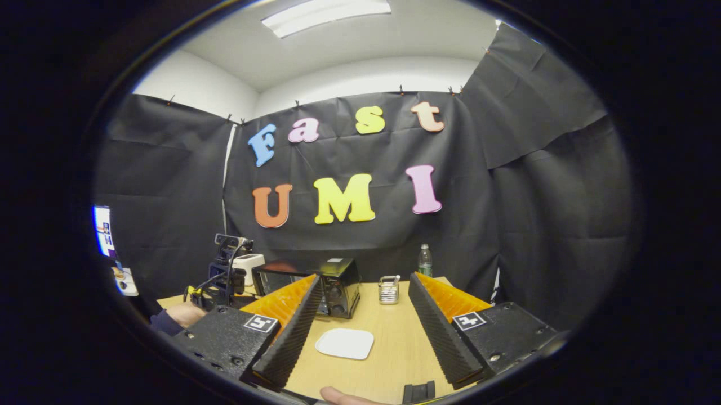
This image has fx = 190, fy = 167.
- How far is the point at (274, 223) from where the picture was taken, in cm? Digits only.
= 109.4
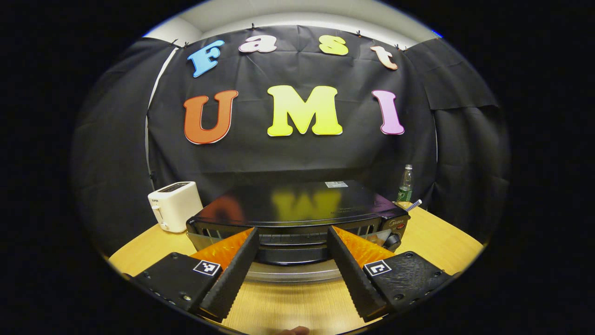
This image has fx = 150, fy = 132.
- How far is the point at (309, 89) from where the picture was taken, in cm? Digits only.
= 56.5
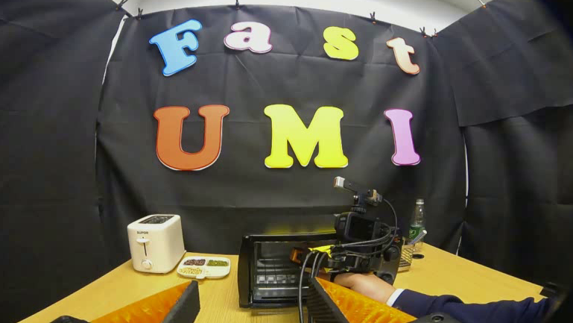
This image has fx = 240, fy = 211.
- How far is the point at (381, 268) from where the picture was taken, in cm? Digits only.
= 35.3
